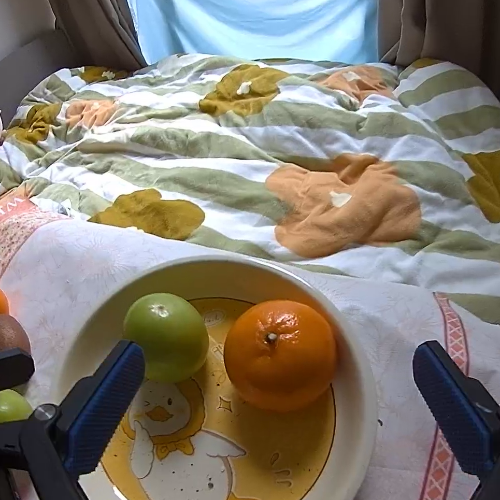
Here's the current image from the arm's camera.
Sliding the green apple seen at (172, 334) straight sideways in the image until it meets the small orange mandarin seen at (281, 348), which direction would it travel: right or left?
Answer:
Right.
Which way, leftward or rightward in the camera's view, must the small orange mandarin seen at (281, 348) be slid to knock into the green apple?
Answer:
Leftward.
